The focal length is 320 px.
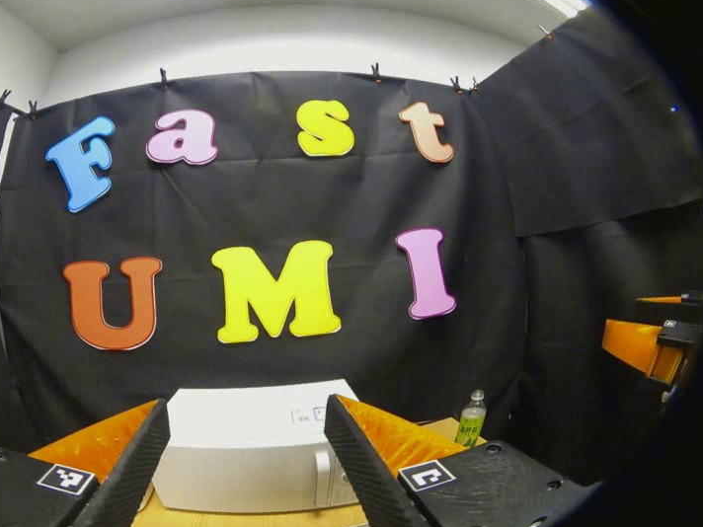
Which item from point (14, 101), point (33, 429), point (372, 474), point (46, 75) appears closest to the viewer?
point (372, 474)

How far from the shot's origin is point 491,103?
1014 millimetres

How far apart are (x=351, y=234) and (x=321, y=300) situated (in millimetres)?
235

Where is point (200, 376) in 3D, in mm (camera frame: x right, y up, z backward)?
(-389, -357, -735)

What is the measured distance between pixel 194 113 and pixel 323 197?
521mm

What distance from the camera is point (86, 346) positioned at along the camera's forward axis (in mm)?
606

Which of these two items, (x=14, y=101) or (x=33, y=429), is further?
(x=14, y=101)

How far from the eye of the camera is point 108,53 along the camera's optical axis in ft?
2.50

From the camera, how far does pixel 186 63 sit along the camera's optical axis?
84.0 cm

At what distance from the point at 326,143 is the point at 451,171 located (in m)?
0.44

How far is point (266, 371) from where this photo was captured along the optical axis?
31.69 inches

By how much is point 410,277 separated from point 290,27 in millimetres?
1240

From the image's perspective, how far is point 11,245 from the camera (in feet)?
1.66

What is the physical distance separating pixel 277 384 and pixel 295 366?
77mm

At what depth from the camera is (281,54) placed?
952mm

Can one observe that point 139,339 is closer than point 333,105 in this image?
Yes

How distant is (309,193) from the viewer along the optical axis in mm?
900

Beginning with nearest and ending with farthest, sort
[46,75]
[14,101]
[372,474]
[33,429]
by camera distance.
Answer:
[372,474]
[33,429]
[14,101]
[46,75]

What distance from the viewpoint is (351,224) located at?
934mm

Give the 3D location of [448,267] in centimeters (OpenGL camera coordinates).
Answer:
(31.5, -1.5, -98.1)

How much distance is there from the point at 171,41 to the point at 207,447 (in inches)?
60.63

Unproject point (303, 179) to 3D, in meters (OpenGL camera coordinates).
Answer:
(-0.132, 0.284, -0.899)

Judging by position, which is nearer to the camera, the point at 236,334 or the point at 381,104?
the point at 236,334
